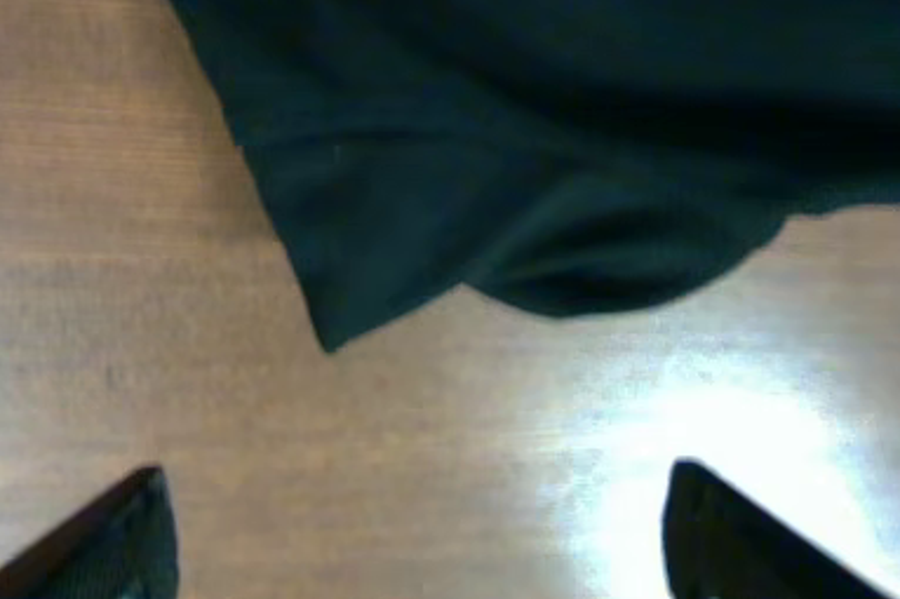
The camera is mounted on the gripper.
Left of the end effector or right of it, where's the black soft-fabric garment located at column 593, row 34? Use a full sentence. Relative to the end effector, the black soft-fabric garment located at column 593, row 34 falls on the right.
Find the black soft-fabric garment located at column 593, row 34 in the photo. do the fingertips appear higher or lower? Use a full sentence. The fingertips are lower in the photo.
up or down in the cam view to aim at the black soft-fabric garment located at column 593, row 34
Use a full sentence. In the wrist camera frame, the gripper points at the black soft-fabric garment located at column 593, row 34 by going up.
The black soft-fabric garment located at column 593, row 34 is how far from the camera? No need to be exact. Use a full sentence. The camera is separated from the black soft-fabric garment located at column 593, row 34 by 0.24m.
